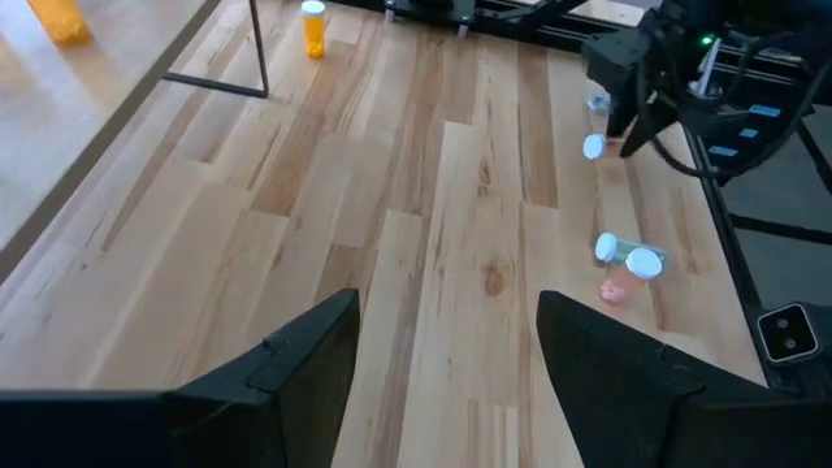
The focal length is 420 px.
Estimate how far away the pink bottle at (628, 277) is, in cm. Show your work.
True size ~ 6.6 cm
Opposite edges: (603, 300), (656, 253)
Size in pixels = sqrt((656 - 603)**2 + (300 - 253)**2) = 71 px
Depth = focal length * true size / size in pixels = 420 * 6.6 / 71 = 39.0 cm
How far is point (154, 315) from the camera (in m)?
0.328
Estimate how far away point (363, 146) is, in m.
0.455
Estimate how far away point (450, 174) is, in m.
0.450
